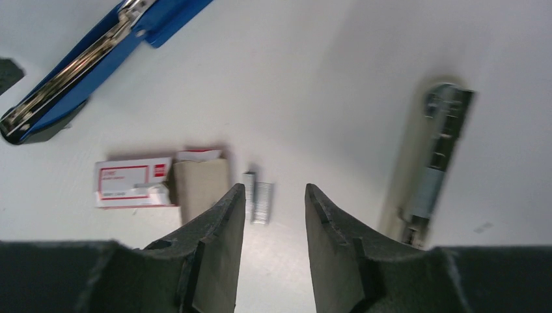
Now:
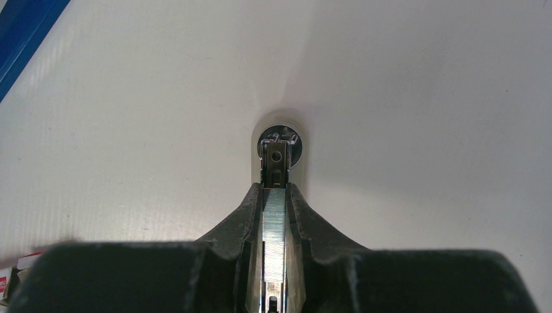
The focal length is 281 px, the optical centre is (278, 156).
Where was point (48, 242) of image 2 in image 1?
[201, 144]
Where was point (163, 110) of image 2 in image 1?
[340, 46]
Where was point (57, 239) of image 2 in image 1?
[210, 143]
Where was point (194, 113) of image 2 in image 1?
[368, 54]
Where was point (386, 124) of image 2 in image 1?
[539, 95]
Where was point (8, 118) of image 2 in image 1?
[199, 28]
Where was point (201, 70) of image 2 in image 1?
[384, 17]
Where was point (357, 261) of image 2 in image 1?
on the gripper
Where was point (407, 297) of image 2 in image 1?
on the gripper
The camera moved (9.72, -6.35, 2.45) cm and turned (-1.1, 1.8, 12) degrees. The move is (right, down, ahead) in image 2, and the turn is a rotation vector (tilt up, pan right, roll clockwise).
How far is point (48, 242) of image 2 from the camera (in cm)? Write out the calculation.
In image 1: (201, 144)
Lens distortion: small
Corrected for the turn = (201, 144) rotated by (1.1, -1.8, -12) degrees = (190, 156)
Disparity in x = 190 - 48 = 142 px
Pixels from centre = 190 - 278 = -88 px
Depth = (focal length * move right - pixels from centre * move ahead) / disparity = (281 * 9.72 - (-88) * 2.45) / 142 = (2731.32 - (-215.6)) / 142 = 2946.92 / 142 = 20.8 cm
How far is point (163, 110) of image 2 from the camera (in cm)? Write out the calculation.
In image 1: (340, 46)
Lens distortion: small
Corrected for the turn = (340, 46) rotated by (1.1, -1.8, -12) degrees = (307, 31)
Disparity in x = 307 - 163 = 144 px
Pixels from centre = 307 - 278 = 29 px
Depth = (focal length * move right - pixels from centre * move ahead) / disparity = (281 * 9.72 - 29 * 2.45) / 144 = (2731.32 - 71.05) / 144 = 2660.27 / 144 = 18.5 cm
